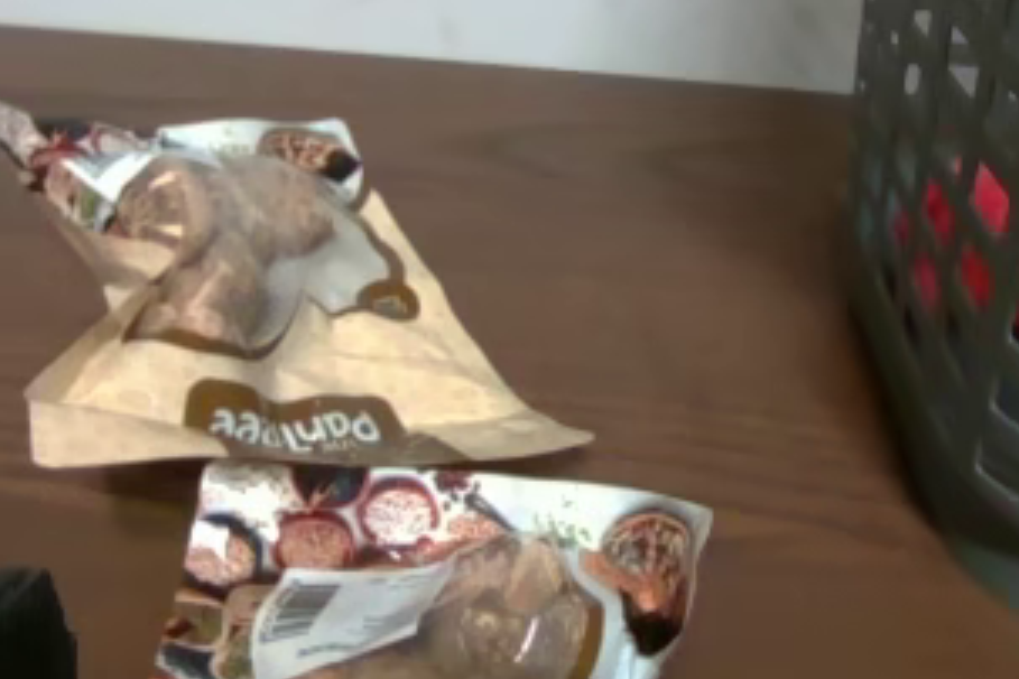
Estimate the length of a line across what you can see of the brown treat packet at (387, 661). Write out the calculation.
True span ≈ 12.1 cm
Edges: (160, 656), (661, 668)
Span in the image = √((661 - 160)² + (668 - 656)²) = 501 px
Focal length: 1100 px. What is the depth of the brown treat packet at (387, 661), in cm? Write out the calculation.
Distance from the camera = focal length × true span / span in the image = 1100 × 12.1 / 501 = 26.6 cm
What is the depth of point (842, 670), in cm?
29.3
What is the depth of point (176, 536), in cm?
31.2
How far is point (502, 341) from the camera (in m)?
0.404
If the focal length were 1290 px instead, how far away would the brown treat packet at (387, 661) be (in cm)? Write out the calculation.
Distance from the camera = focal length × true span / span in the image = 1290 × 12.1 / 501 = 31.2 cm
